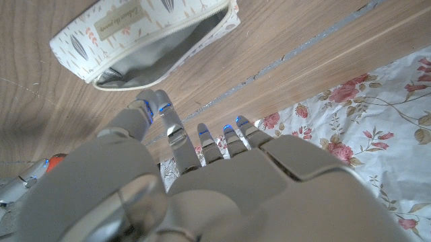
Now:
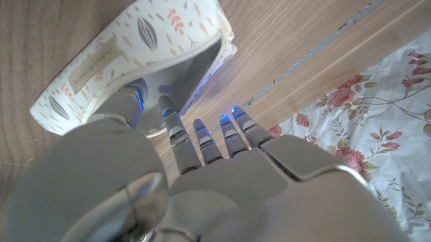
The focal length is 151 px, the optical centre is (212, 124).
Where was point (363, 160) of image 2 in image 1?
[351, 155]
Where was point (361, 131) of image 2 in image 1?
[356, 128]
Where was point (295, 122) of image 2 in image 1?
[295, 112]
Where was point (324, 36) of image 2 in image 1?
[341, 16]
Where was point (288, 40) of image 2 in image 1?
[305, 10]
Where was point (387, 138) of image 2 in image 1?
[379, 137]
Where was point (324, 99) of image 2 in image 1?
[327, 93]
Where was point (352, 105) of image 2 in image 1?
[353, 103]
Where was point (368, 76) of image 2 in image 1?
[374, 77]
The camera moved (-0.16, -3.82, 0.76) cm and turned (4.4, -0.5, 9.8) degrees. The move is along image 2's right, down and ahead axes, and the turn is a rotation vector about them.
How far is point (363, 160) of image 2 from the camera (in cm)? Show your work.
Same point in image 1: (351, 155)
Lens distortion: small
With the camera's turn undone = (351, 155) rotated by (-4.4, 0.5, -9.8) degrees = (360, 143)
Parallax in y = 143 - 160 = -17 px
Pixels from centre = 143 - 124 = 19 px
Depth = (focal length · move down - pixels from centre · move ahead) / parallax = (151 · (-3.82) - 19 · 0.76) / (-17) = (-576.82 - 14.44) / (-17) = -591.26 / (-17) = 34.8 cm
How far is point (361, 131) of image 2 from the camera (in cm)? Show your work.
Same point in image 1: (356, 128)
Lens distortion: small
With the camera's turn undone = (356, 128) rotated by (-4.4, 0.5, -9.8) degrees = (358, 115)
Parallax in y = 115 - 131 = -16 px
Pixels from centre = 115 - 124 = -9 px
Depth = (focal length · move down - pixels from centre · move ahead) / parallax = (151 · (-3.82) - (-9) · 0.76) / (-16) = (-576.82 - (-6.84)) / (-16) = -569.98 / (-16) = 35.6 cm
